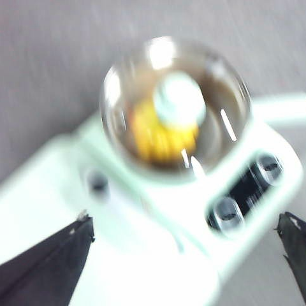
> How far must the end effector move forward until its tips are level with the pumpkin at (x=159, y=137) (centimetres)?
18.6 cm
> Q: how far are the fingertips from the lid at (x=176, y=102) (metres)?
0.159 m
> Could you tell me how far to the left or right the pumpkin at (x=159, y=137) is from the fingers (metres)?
0.030 m left
